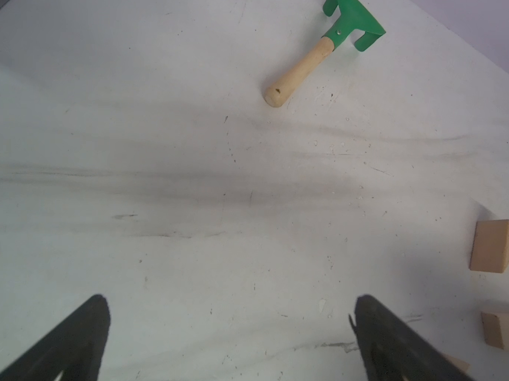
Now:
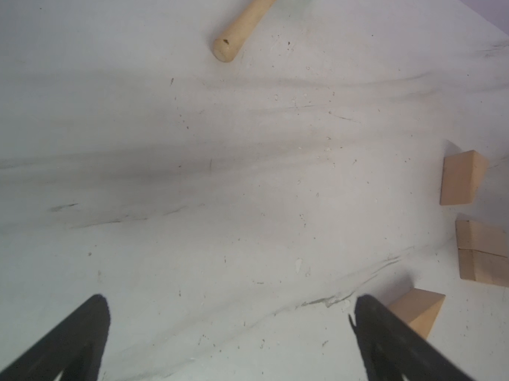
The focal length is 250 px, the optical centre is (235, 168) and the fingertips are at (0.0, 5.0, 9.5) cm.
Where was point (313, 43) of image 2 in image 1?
[354, 97]
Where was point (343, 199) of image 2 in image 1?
[371, 247]
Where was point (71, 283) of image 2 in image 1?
[120, 283]
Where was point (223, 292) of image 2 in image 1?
[250, 318]
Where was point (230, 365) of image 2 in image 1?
out of view
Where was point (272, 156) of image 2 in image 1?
[306, 197]
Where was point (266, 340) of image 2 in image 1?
[284, 373]
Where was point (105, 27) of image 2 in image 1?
[176, 66]
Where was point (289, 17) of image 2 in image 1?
[335, 72]
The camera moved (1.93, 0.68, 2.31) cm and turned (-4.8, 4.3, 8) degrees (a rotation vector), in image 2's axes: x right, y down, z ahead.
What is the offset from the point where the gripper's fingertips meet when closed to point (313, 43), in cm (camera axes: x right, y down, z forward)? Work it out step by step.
Same point in image 1: (354, 97)
Lens distortion: small, but non-square pixels can throw off triangulation
Depth by eye: about 26.8 cm
Right of the camera: about 8.4 cm
Down from the camera: about -12.6 cm
From the fingertips = (right, down, depth) - fingertips = (8.4, -12.6, 26.8) - (0.0, 5.0, 9.5) = (8.4, -17.6, 17.3) cm
Is that point where the fingertips would close? no
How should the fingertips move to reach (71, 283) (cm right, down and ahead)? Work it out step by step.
Same point in image 1: (120, 283)
Lens distortion: small
With the camera's turn undone = (120, 283) rotated by (4.8, -4.3, -8) degrees = (117, 278)
Shift in x = 117 - 71 = 46 px
Pixels from centre = 117 - 235 = -118 px
Depth = (focal length * move right - pixels from centre * move ahead) / shift = (250 * 1.93 - (-118) * 2.31) / 46 = (482.5 - (-272.58)) / 46 = 755.08 / 46 = 16.4 cm
Right of the camera: about -10.8 cm
Down from the camera: about 7.1 cm
From the fingertips = (right, down, depth) - fingertips = (-10.8, 7.1, 16.4) - (0.0, 5.0, 9.5) = (-10.8, 2.1, 6.9) cm
Is that point where the fingertips would close? no
